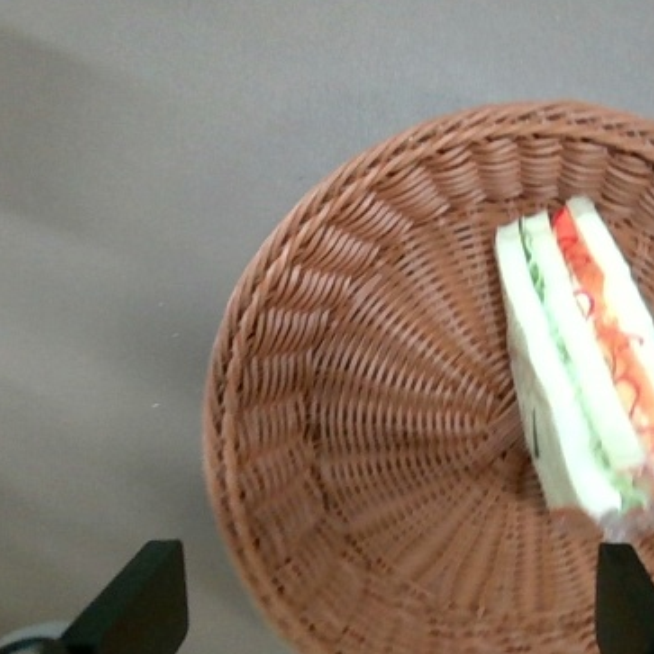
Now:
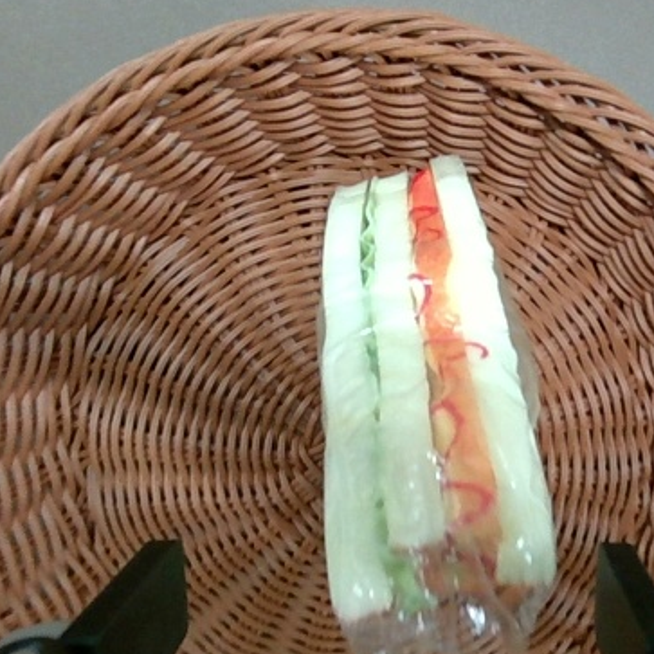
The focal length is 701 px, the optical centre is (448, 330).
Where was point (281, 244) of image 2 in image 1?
[454, 272]
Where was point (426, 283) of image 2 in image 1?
[589, 297]
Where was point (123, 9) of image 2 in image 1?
[311, 106]
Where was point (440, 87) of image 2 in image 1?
[573, 150]
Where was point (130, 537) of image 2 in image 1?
[357, 501]
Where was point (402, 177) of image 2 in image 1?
[544, 215]
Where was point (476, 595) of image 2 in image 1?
out of view
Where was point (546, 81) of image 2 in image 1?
out of view
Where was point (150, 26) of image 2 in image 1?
[333, 116]
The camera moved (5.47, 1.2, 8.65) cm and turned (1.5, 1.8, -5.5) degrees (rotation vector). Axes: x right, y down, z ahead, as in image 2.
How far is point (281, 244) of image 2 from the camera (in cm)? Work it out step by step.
In image 1: (454, 272)
Lens distortion: small
Corrected for the turn = (454, 272) rotated by (-1.5, -1.8, 5.5) degrees = (437, 290)
Shift in x = 437 - 281 = 156 px
Pixels from centre = 437 - 448 = -11 px
Depth = (focal length * move right - pixels from centre * move ahead) / shift = (701 * 5.47 - (-11) * 8.65) / 156 = (3834.47 - (-95.15)) / 156 = 3929.62 / 156 = 25.2 cm
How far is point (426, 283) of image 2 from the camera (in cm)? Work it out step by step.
In image 1: (589, 297)
Lens distortion: small
Corrected for the turn = (589, 297) rotated by (-1.5, -1.8, 5.5) degrees = (568, 328)
Shift in x = 568 - 426 = 142 px
Pixels from centre = 568 - 448 = 120 px
Depth = (focal length * move right - pixels from centre * move ahead) / shift = (701 * 5.47 - 120 * 8.65) / 142 = (3834.47 - 1038) / 142 = 2796.47 / 142 = 19.7 cm
